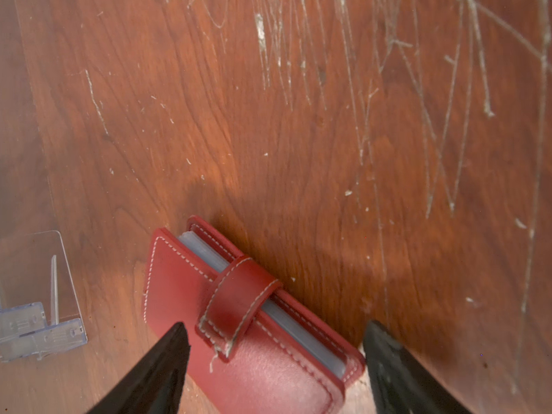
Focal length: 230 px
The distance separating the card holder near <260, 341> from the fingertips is 0.6 cm.
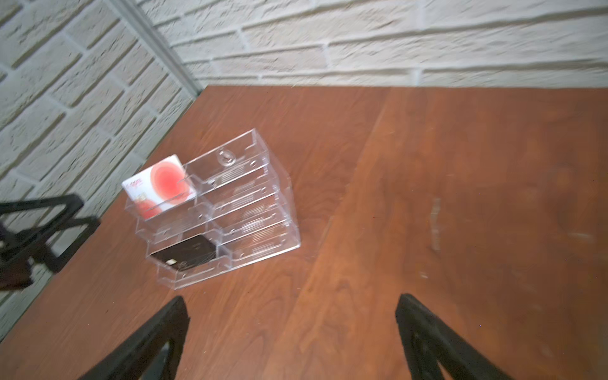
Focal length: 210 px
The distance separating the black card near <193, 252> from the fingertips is 23.1 cm.
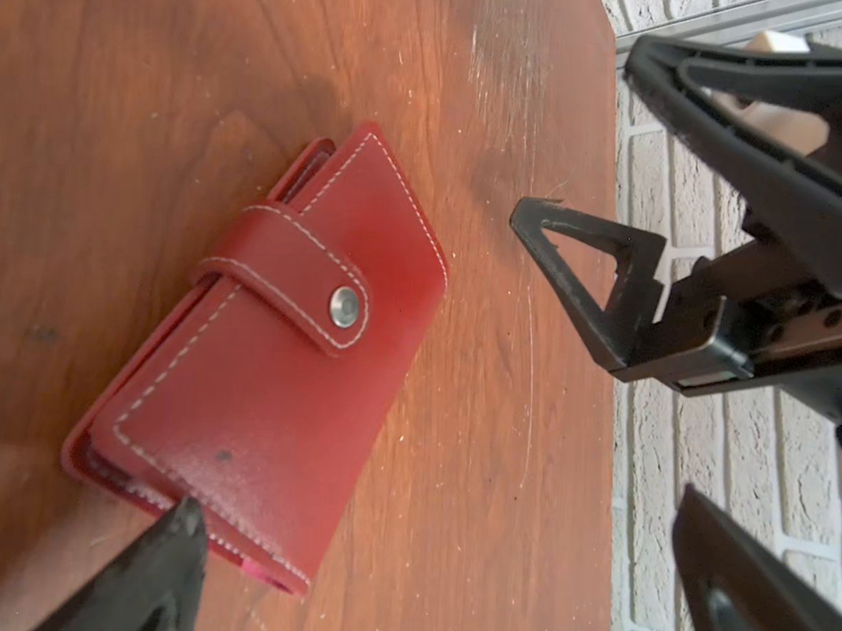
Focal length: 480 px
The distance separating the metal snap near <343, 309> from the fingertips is 5.3 cm.
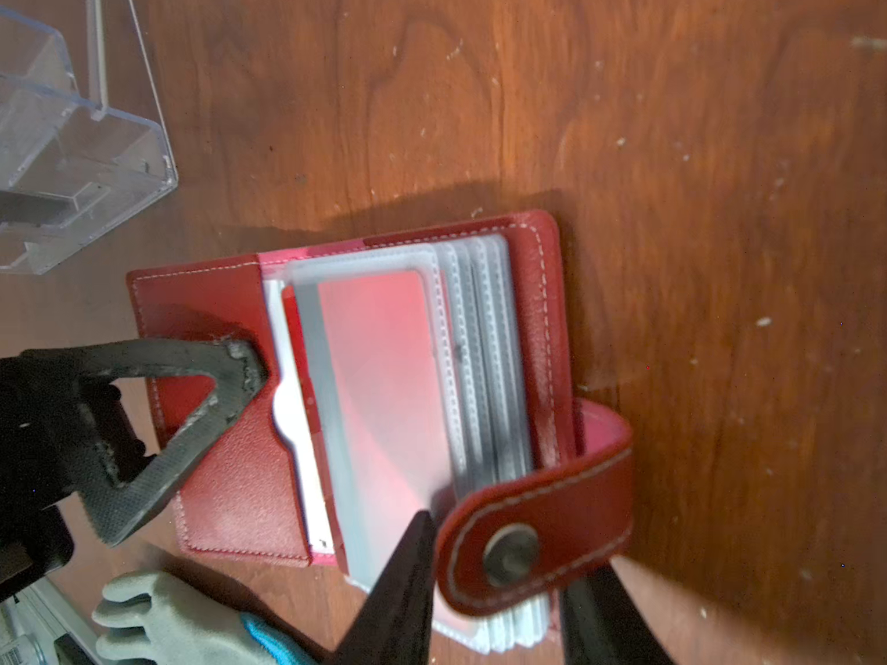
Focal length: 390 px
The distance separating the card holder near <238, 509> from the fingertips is 10.3 cm.
